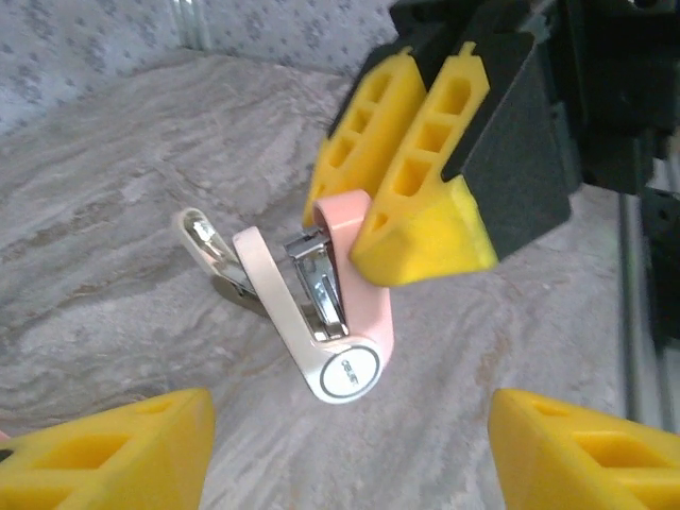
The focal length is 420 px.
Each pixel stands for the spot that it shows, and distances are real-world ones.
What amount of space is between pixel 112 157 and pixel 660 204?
1.954ft

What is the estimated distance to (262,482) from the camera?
9.61 inches

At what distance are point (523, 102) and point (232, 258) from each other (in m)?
0.275

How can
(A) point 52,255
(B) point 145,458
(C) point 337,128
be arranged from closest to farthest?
(B) point 145,458 → (C) point 337,128 → (A) point 52,255

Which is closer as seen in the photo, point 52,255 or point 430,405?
point 430,405

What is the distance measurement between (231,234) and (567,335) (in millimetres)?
300

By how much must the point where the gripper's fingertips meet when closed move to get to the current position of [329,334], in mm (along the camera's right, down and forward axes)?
(-6, -11, 37)

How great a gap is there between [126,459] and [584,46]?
0.470 feet

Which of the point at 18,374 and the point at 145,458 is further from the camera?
the point at 18,374

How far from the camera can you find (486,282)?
352mm

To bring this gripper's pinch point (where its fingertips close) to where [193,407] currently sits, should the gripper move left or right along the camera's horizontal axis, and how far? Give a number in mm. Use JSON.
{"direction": "left", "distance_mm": 31}

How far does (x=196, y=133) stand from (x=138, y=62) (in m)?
0.290

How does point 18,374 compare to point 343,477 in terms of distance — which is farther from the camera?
point 18,374

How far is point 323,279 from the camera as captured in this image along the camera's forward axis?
0.124 m

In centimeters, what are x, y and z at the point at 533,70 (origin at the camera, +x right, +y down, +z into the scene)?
(4.5, -4.4, 9.8)

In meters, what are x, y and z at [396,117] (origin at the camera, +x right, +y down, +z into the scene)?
(0.016, -0.043, 0.129)

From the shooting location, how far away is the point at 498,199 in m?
0.108

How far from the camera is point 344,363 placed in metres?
0.130

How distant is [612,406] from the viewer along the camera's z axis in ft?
0.904

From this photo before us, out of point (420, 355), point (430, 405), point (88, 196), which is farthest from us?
point (88, 196)

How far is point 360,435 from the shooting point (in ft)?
0.865

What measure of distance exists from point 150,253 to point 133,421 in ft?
1.102

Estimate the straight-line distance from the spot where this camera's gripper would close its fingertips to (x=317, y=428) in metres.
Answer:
0.190

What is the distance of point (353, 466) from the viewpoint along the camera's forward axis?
0.821 feet

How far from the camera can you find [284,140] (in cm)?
51.3

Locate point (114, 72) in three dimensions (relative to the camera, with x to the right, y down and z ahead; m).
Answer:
(-0.371, -0.294, 0.663)

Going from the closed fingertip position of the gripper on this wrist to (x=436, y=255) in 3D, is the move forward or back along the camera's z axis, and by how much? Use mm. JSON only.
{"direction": "forward", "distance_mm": 20}
